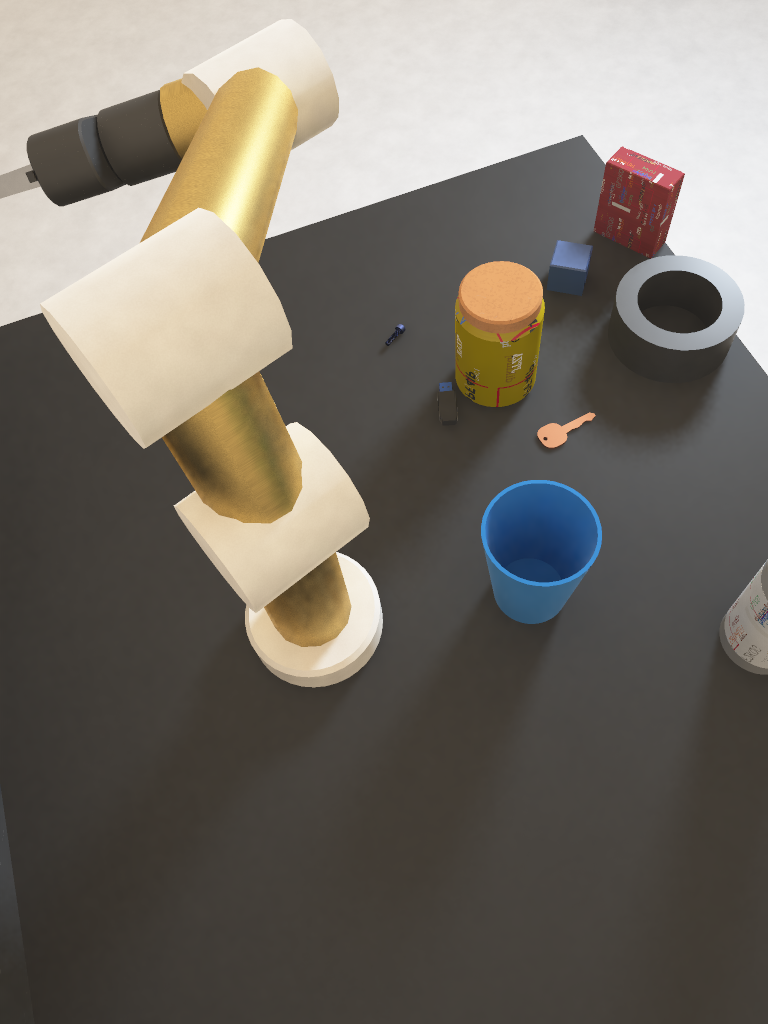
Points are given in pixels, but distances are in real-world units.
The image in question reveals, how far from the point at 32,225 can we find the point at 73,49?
0.71 metres

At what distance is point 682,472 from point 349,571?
0.31 meters

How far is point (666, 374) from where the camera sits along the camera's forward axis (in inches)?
30.60

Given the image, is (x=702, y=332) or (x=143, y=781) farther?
(x=702, y=332)

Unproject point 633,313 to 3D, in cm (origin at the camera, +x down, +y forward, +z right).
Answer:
(-18.2, 76.8, 22.9)

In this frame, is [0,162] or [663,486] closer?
[663,486]

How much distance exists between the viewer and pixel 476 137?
211.8 centimetres

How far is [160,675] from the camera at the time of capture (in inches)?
27.15

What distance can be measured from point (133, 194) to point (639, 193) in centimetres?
165.2

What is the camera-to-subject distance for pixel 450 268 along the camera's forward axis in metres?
0.88

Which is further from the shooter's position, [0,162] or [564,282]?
[0,162]

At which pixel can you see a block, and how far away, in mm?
(569,267), 817 mm

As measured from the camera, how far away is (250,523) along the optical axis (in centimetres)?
48.6

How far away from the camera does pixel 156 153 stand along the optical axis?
65.5 cm

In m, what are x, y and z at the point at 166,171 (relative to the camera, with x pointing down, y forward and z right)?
(-0.274, 0.674, -0.175)

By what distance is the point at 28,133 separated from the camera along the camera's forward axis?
2.27 m

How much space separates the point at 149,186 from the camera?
83.73 inches

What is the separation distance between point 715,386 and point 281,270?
45.6 centimetres
